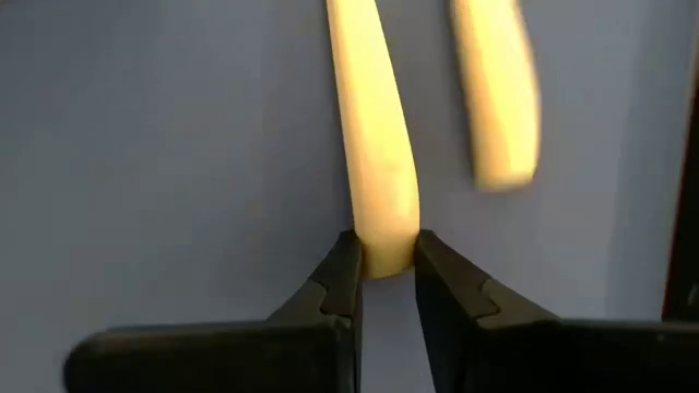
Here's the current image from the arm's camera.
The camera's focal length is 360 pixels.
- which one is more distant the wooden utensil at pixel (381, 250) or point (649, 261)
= point (649, 261)
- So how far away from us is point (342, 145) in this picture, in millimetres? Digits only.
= 100
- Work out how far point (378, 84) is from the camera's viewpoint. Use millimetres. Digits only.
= 96
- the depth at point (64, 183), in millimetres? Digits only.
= 91
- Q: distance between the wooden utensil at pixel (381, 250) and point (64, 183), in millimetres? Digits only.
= 84
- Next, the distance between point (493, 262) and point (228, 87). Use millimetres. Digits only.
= 92
